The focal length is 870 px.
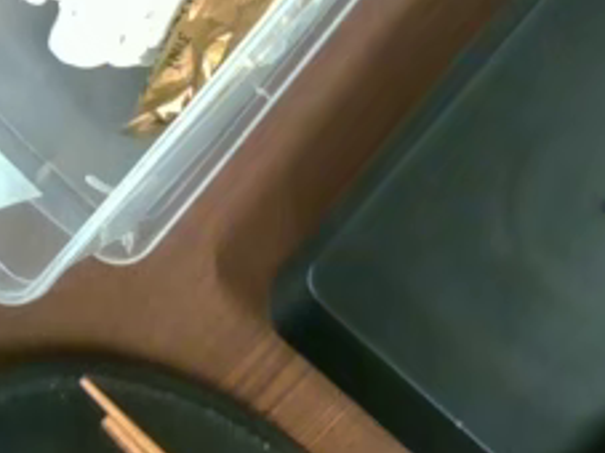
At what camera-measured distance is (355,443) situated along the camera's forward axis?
0.436m

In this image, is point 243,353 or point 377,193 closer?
point 377,193

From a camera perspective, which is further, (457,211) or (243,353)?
(243,353)

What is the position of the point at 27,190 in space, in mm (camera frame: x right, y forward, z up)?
(-130, 411, 17)

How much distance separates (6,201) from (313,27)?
159 millimetres

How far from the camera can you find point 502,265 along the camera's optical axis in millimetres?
400

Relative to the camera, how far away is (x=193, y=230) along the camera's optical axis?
1.435 feet

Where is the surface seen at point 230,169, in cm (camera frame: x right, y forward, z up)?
(-3.5, 42.6, 2.8)

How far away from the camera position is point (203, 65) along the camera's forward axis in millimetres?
380

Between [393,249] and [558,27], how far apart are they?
125mm

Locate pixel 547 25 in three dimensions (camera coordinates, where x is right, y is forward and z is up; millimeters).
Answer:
(107, 374, 88)

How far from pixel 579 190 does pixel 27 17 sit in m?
0.282

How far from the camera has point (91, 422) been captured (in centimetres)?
46.8

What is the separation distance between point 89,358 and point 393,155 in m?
0.198

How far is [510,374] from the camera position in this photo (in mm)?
409

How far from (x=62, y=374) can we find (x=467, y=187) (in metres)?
0.235

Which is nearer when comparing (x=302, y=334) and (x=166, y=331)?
(x=302, y=334)

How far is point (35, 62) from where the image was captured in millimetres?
438

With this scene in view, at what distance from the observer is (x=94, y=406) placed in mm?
465

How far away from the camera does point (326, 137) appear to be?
411mm

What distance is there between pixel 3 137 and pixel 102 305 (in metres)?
0.100
